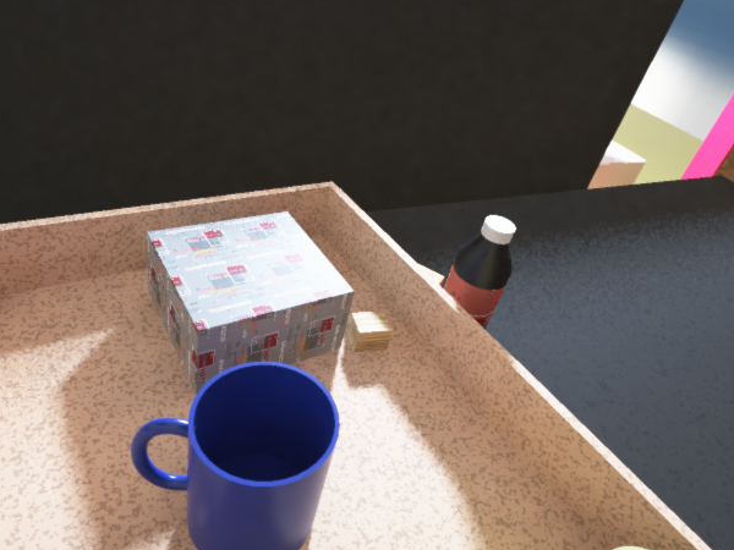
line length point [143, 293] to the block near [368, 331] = 9.1 in.
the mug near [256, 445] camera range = 16.5 in.
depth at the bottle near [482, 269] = 20.3 in.
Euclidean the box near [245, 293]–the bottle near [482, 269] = 8.9 in.
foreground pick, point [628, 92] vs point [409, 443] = Point [409, 443].
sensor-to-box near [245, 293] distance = 18.1 in.
